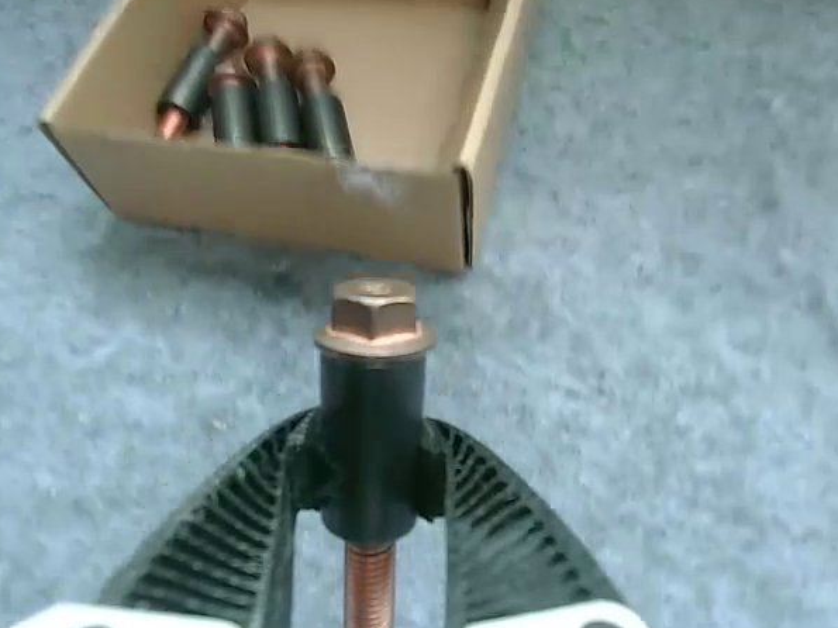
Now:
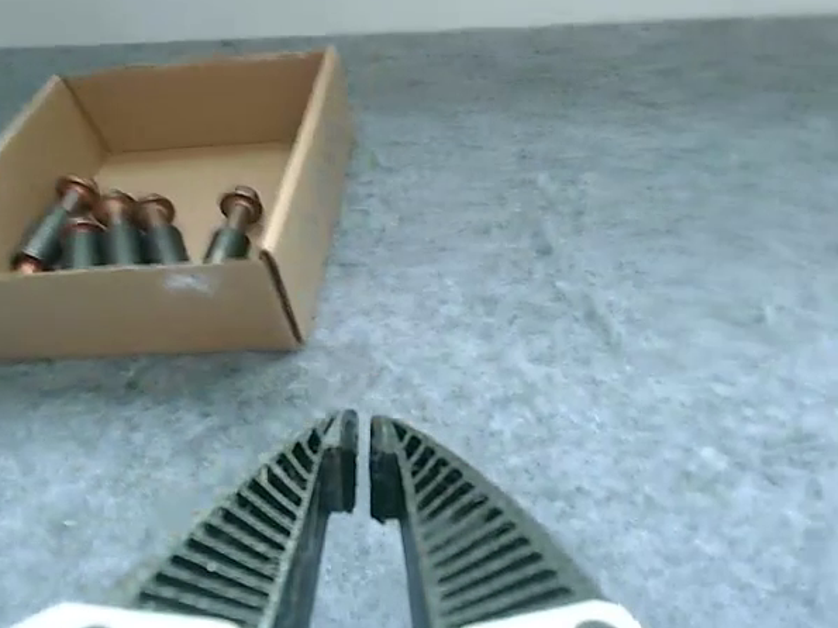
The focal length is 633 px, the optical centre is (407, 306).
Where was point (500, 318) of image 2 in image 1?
[702, 284]
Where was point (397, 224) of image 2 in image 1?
[588, 134]
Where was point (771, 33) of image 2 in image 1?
out of view
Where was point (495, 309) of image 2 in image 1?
[696, 269]
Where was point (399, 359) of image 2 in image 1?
[578, 311]
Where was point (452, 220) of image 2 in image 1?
[658, 140]
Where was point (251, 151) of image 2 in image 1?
[423, 4]
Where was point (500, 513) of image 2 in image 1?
on the gripper
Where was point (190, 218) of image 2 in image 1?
[347, 83]
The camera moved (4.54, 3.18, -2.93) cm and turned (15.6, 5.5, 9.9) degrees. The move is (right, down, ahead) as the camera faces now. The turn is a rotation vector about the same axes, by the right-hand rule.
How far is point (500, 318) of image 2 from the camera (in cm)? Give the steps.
Match in image 1: (702, 284)
Lens distortion: small
With the camera's turn undone = (702, 284) rotated by (-15.6, -5.5, -9.9) degrees = (642, 411)
Disparity in x = 642 - 500 = 142 px
Pixels from centre = 642 - 407 = 235 px
Depth = (focal length * move right - pixels from centre * move ahead) / disparity = (633 * 4.54 - 235 * (-2.93)) / 142 = (2873.82 - (-688.55)) / 142 = 3562.37 / 142 = 25.1 cm
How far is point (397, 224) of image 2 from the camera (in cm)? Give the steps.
Match in image 1: (588, 134)
Lens distortion: small
With the camera's turn undone = (588, 134) rotated by (-15.6, -5.5, -9.9) degrees = (502, 290)
Disparity in x = 502 - 397 = 105 px
Pixels from centre = 502 - 407 = 95 px
Depth = (focal length * move right - pixels from centre * move ahead) / disparity = (633 * 4.54 - 95 * (-2.93)) / 105 = (2873.82 - (-278.35)) / 105 = 3152.17 / 105 = 30.0 cm
